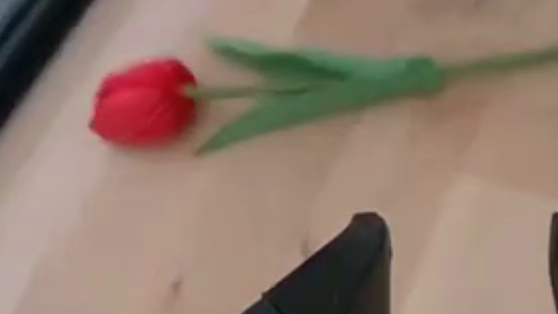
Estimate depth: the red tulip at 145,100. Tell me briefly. Close to 272 mm.
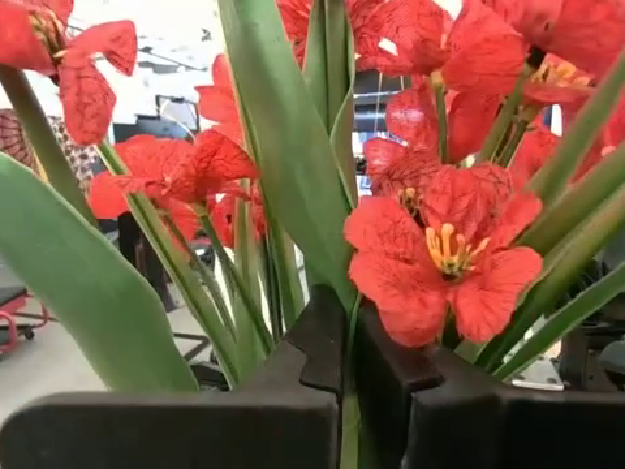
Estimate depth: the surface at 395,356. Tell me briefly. Close to 70 mm.
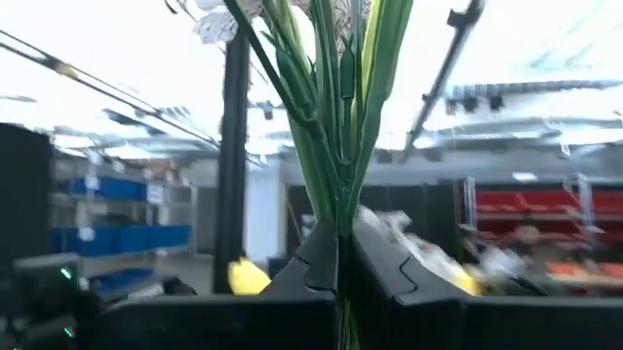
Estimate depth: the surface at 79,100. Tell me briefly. Close to 3206 mm.
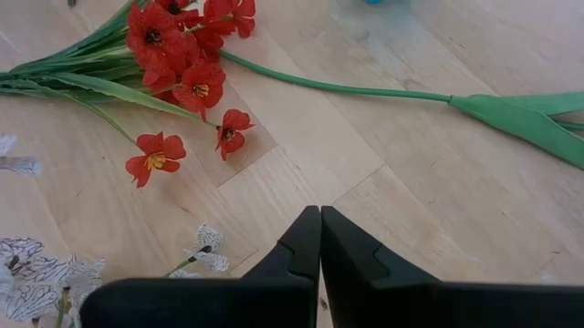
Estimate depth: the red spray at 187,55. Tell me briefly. Close to 180 mm.
